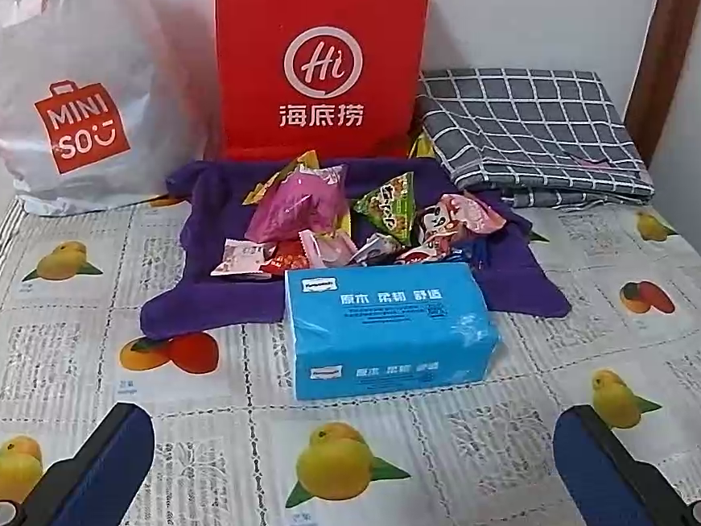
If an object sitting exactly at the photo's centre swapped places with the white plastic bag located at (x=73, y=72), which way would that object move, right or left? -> left
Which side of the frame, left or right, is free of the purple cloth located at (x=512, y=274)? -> left
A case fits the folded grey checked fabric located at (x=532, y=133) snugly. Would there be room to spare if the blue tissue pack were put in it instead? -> yes
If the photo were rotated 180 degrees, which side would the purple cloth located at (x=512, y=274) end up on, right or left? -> left
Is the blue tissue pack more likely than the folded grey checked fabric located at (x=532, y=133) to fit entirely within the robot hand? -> yes
